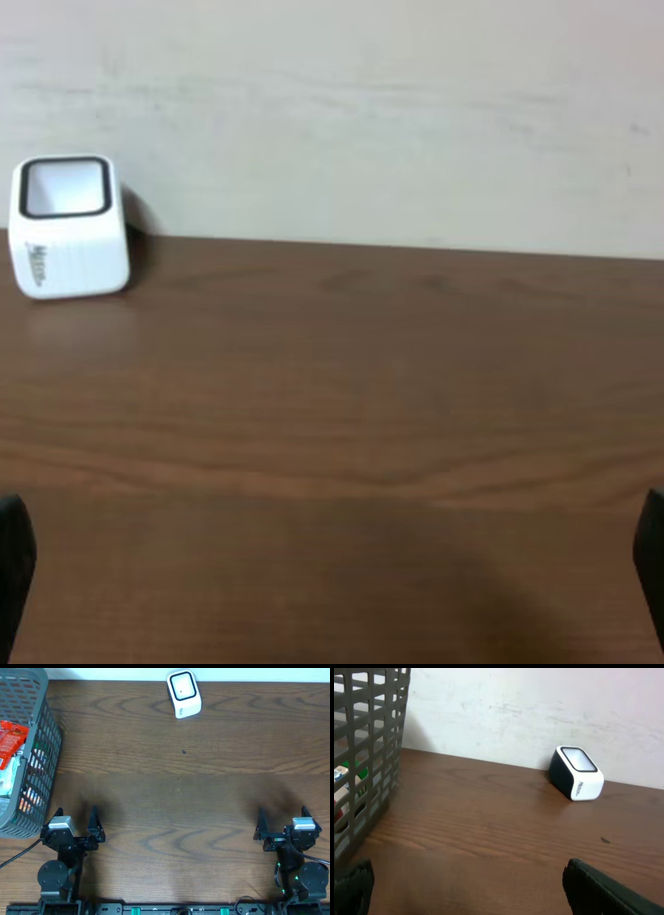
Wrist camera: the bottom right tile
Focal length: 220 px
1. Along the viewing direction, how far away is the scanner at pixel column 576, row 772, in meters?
roughly 0.481 m
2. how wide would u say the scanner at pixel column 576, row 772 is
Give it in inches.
roughly 5.6 in
